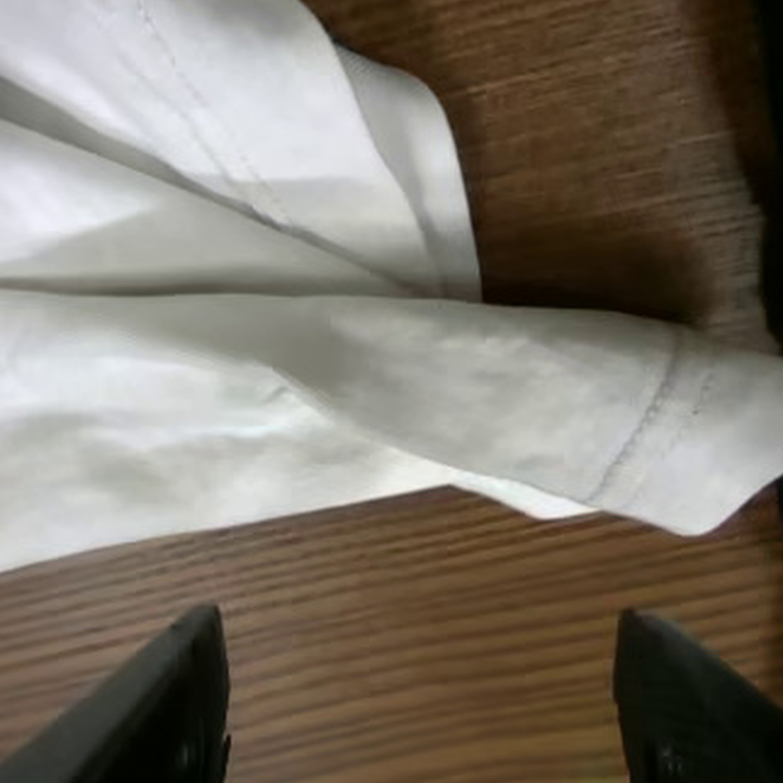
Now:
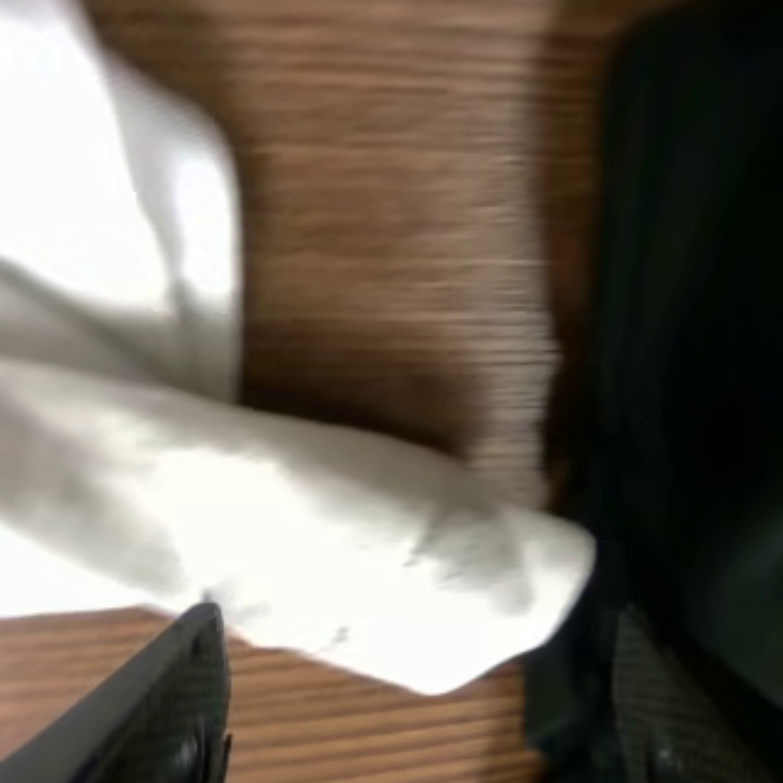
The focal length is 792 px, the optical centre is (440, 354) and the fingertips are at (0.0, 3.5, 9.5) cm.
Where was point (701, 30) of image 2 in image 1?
out of view
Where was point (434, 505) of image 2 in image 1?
[666, 358]
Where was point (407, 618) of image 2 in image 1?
[661, 454]
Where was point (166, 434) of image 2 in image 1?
[435, 329]
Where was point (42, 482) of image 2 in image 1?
[356, 375]
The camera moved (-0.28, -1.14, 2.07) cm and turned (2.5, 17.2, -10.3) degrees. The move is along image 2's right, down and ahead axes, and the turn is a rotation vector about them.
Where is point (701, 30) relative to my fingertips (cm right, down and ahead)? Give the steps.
In image 1: out of view, so can't triangulate
Depth ≈ 9.3 cm
Right of the camera = (x - centre x) · depth / focal length = (701 - 440) · 9.3 / 792 = 3.1 cm
Down from the camera = (y - centre y) · depth / focal length = (30 - 354) · 9.3 / 792 = -3.8 cm
Offset = (right, down, depth) - fingertips = (3.1, -3.8, 9.3) - (0.0, 3.5, 9.5) = (3.1, -7.3, -0.2) cm
Between the fingers? no
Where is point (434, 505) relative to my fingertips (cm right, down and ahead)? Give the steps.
In image 1: (666, 358)
Lens distortion: small
Without the rotation = (666, 358) rotated by (-2.5, -17.2, 10.3) degrees = (417, 410)
Parallax in y = 410 - 505 = -95 px
Pixels from centre = 410 - 354 = 56 px
Depth = (focal length · move down - pixels from centre · move ahead) / parallax = (792 · (-1.14) - 56 · 2.07) / (-95) = (-902.88 - 115.92) / (-95) = -1018.8 / (-95) = 10.7 cm
Right of the camera = (x - centre x) · depth / focal length = (434 - 440) · 10.7 / 792 = -0.1 cm
Down from the camera = (y - centre y) · depth / focal length = (505 - 354) · 10.7 / 792 = 2.0 cm
Offset = (right, down, depth) - fingertips = (-0.1, 2.0, 10.7) - (0.0, 3.5, 9.5) = (-0.1, -1.5, 1.2) cm
Between the fingers? no
